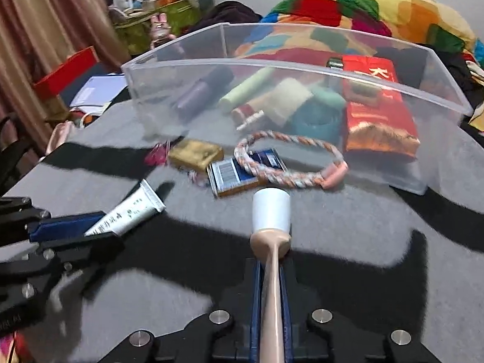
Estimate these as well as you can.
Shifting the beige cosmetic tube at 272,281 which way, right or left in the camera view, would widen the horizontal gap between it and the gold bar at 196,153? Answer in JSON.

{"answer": "right"}

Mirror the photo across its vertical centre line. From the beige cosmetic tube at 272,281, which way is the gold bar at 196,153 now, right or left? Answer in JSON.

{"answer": "right"}

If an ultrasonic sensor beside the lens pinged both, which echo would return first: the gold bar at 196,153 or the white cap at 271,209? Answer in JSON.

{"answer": "the white cap"}

